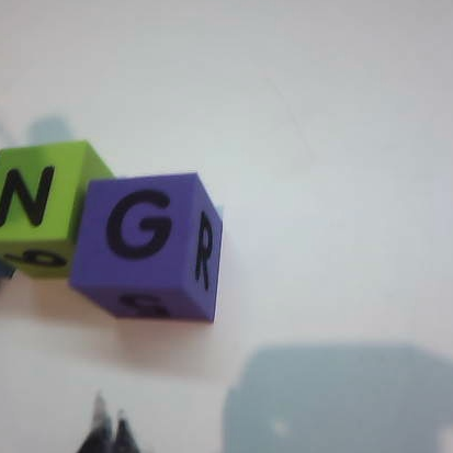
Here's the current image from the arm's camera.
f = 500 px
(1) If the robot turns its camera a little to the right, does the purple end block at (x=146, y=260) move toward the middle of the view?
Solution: no
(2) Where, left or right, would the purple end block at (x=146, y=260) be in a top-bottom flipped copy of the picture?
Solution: left
